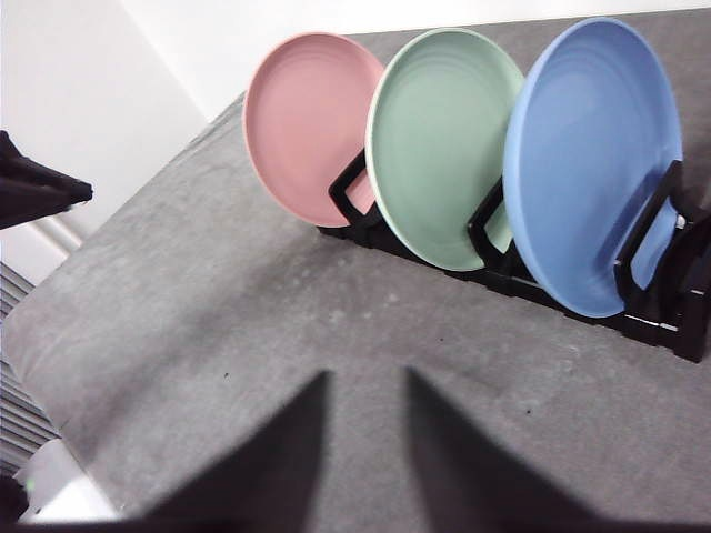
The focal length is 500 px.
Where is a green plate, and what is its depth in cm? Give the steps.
Position in the image: (444, 144)
Opposite edges: (413, 252), (460, 29)
Span in the image = √((460 − 413)² + (252 − 29)²) = 228 px
Physical span ≈ 18.5 cm
Depth = focal length × physical span ÷ span in the image = 500 × 18.5 ÷ 228 = 40.6 cm
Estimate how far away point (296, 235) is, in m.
0.621
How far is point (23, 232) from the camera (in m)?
1.365
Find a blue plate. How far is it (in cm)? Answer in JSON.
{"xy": [589, 161], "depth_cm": 36.3}
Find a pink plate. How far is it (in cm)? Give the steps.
Position in the image: (312, 117)
Opposite edges: (284, 208), (325, 34)
Span in the image = √((325 − 284)² + (208 − 34)²) = 179 px
Physical span ≈ 18.5 cm
Depth = focal length × physical span ÷ span in the image = 500 × 18.5 ÷ 179 = 51.7 cm
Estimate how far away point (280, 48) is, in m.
0.496
